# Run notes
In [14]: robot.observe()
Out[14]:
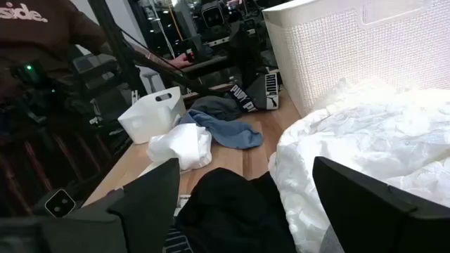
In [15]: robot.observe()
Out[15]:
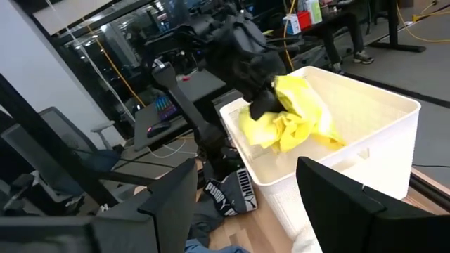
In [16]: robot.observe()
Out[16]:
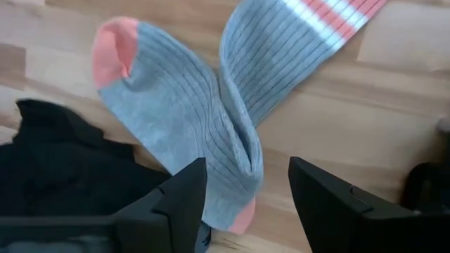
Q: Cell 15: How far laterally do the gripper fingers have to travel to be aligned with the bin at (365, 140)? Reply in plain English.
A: 19.9 cm right or so.
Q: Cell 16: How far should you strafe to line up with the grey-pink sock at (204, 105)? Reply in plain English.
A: Just about 2.9 cm left.
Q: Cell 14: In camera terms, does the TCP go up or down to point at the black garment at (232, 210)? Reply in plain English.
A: Looks like down.
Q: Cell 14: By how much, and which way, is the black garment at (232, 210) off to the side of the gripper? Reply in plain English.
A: Something like 0.7 cm left.
